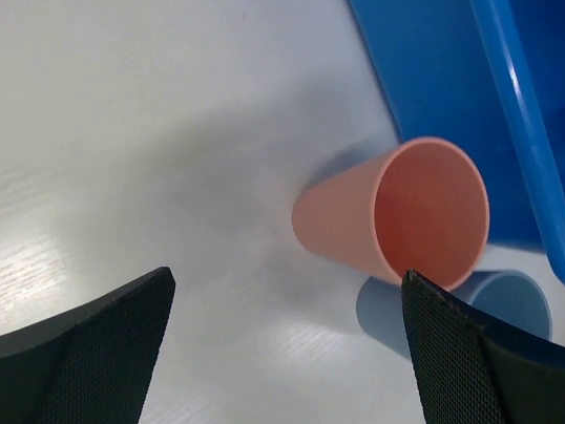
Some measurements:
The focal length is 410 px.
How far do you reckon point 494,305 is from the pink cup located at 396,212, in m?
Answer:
0.096
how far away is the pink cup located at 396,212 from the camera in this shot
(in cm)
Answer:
28.4
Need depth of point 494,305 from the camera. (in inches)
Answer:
11.0
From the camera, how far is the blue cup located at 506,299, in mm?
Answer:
272
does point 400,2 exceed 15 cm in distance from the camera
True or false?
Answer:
true
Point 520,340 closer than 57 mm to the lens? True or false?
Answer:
false
